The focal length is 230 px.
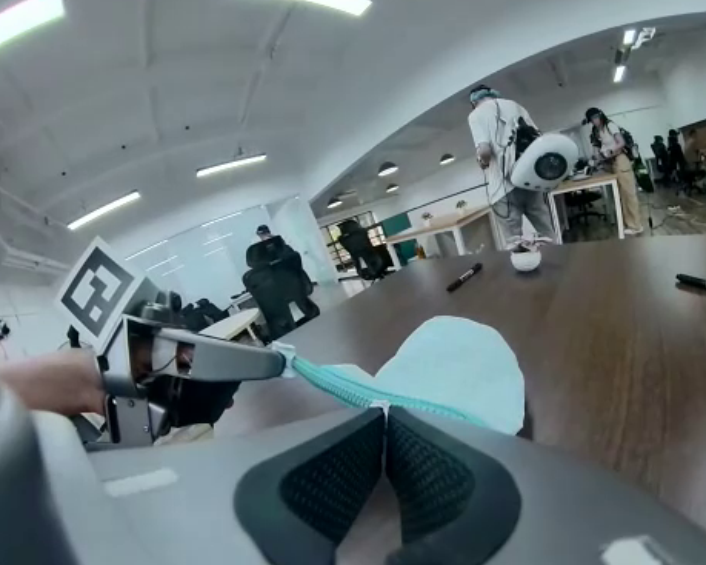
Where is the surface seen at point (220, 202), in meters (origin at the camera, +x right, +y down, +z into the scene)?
(-2.663, -1.591, 4.320)

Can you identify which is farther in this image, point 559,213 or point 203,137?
point 203,137

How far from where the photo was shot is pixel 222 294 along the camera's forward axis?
4310 millimetres

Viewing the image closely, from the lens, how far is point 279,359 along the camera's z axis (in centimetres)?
19.2

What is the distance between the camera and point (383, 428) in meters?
0.094

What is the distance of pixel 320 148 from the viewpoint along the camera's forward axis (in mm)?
4148

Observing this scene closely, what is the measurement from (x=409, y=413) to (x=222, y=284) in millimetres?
4964

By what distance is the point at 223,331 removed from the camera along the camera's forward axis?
4.180 feet

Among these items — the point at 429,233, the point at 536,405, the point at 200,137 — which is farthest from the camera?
the point at 200,137

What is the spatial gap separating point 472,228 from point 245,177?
4548 mm

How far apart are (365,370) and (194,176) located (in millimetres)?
5374

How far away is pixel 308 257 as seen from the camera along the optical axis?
5.225 metres

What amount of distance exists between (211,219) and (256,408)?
4.926 meters

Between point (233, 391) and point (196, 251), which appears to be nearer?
point (233, 391)

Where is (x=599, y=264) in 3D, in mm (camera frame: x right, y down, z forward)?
(438, -40, 281)

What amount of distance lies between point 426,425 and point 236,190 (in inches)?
212.02

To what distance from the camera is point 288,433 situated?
74mm

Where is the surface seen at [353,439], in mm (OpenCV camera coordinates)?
(-1, 59, 77)

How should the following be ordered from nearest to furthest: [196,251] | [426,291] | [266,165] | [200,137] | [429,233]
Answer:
[426,291] < [429,233] < [200,137] < [196,251] < [266,165]

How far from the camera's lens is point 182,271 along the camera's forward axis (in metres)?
3.996

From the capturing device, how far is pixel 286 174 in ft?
16.265

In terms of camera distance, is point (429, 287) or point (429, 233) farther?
point (429, 233)

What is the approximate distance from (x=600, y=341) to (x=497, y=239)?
8.160 ft
